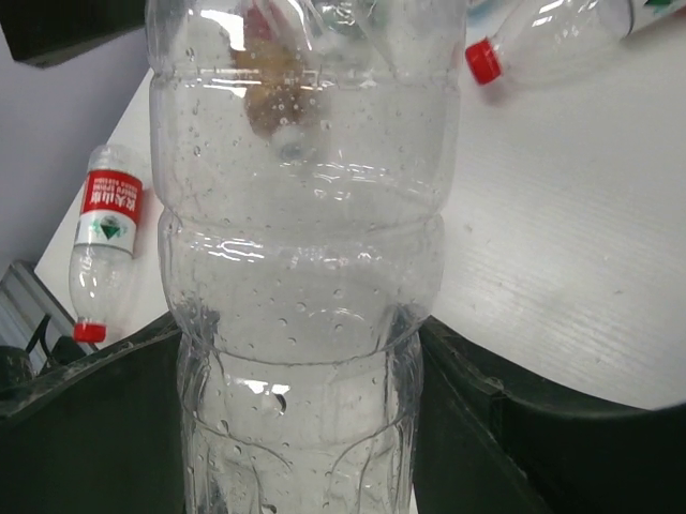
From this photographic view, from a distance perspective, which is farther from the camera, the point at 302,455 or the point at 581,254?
the point at 581,254

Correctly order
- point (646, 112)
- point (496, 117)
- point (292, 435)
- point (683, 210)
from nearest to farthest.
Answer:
point (292, 435) < point (683, 210) < point (646, 112) < point (496, 117)

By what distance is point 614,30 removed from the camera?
0.336 metres

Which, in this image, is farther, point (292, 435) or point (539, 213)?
point (539, 213)

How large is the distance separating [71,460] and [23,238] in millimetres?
713

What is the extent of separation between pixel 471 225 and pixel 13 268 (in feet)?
2.081

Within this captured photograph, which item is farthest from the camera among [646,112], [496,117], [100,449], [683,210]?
[496,117]

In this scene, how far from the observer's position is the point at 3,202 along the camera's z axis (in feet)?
1.936

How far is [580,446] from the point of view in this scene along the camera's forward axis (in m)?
0.050

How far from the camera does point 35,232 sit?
64.0 centimetres

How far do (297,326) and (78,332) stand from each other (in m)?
0.475

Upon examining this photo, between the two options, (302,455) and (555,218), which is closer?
(302,455)

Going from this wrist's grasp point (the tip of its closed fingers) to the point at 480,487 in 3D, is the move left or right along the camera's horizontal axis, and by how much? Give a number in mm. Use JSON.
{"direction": "right", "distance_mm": 36}

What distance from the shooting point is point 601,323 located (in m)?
0.314

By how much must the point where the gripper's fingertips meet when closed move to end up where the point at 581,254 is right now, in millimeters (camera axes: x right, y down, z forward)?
(178, -19, 182)

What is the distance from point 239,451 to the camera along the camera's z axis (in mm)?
105

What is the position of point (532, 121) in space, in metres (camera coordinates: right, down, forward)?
(0.147, -0.106, 0.371)

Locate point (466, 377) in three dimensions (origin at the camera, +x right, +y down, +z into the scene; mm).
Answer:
(23, 23, 89)

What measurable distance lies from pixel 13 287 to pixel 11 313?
0.039 meters

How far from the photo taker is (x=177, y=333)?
0.112m

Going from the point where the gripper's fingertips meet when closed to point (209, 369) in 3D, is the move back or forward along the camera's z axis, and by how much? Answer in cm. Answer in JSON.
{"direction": "back", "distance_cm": 4.1}

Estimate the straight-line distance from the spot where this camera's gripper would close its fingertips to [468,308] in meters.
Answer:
0.231

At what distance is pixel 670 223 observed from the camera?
1.030 feet

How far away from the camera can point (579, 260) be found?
1.083ft

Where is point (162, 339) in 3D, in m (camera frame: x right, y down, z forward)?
(-0.042, 0.019, 0.104)

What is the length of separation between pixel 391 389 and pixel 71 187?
68.6 centimetres

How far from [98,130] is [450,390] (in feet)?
2.284
